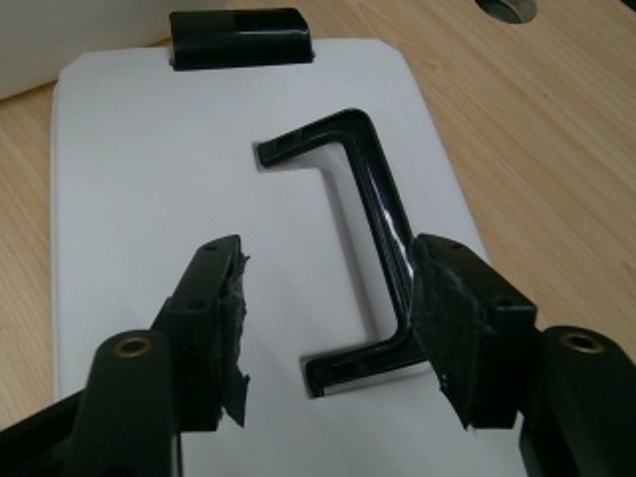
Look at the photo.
Operator: Estimate how far from the lens point (454, 88) is.
Robot: 27.2 centimetres.
Operator: Estimate the camera's range to point (52, 326).
Robot: 16.8 centimetres.
Operator: What is the depth separation between point (30, 72) and point (617, 199), the farther of the two?
Robot: 6.2 centimetres.
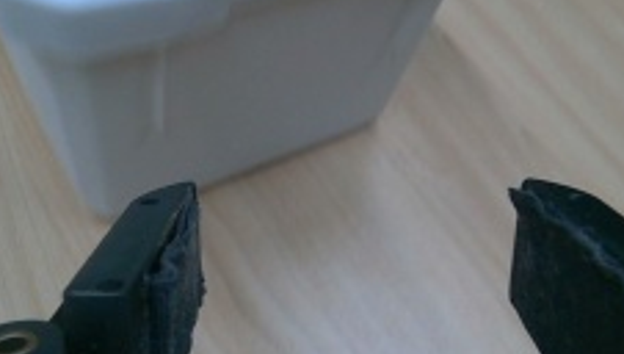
Operator: Estimate how far from the lens point (291, 134) is.
Robot: 28.3 centimetres.
Operator: Estimate the camera's range to point (374, 20).
Robot: 23.7 centimetres.
Operator: What is the depth separation between point (175, 109) and point (506, 56), the farther of the two?
Robot: 15.0 centimetres.
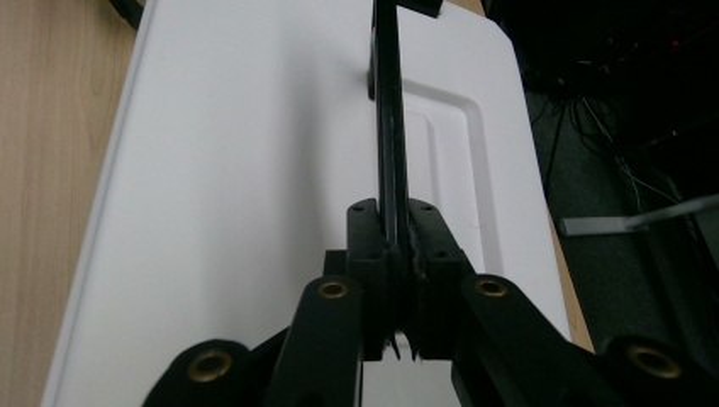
Operator: Estimate how far from the lens point (604, 321) is.
Robot: 127.0 centimetres.
Operator: Estimate the camera's range to point (27, 139).
Robot: 28.0 centimetres.
Operator: What is the depth separation between point (63, 78) and point (568, 95), the farther of the two?
Robot: 121.4 centimetres.
